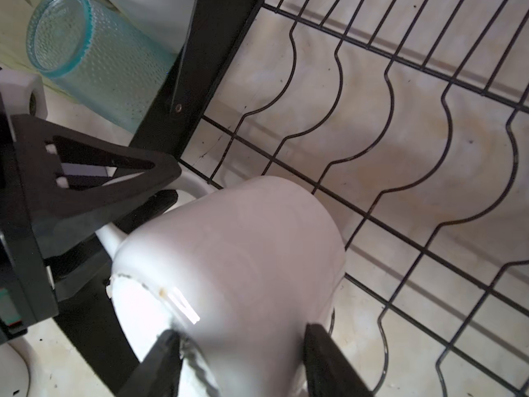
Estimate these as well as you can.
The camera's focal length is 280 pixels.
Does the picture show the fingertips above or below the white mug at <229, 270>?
Below.
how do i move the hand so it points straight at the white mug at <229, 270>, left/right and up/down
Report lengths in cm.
Left 0.4 cm, then up 2.8 cm.
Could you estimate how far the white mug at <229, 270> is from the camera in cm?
Around 8.9 cm.
